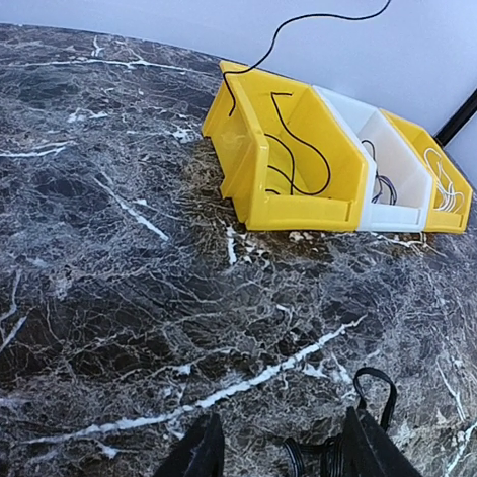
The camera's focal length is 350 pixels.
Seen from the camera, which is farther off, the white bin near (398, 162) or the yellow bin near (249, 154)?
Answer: the white bin
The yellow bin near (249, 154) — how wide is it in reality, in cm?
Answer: 14.3 centimetres
